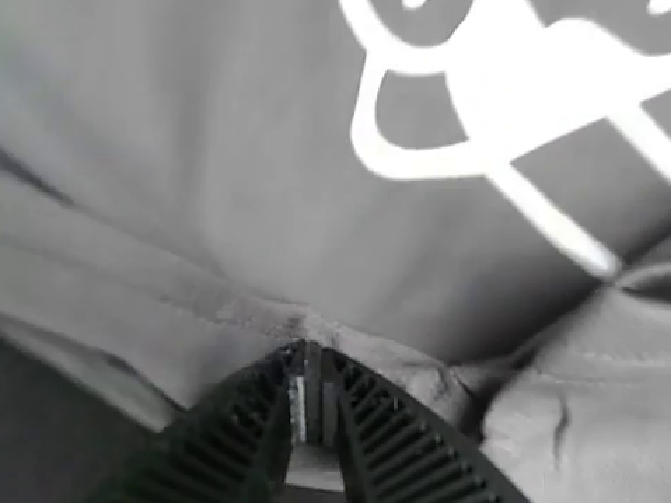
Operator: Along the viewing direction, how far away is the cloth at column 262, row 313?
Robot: about 16.1 cm
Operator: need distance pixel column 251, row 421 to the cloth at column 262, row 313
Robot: about 5.5 cm
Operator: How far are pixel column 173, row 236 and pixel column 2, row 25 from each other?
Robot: about 5.8 cm
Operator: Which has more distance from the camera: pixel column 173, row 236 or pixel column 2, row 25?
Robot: pixel column 173, row 236
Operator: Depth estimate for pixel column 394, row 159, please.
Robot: about 14.5 cm
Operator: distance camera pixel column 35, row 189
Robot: about 15.9 cm
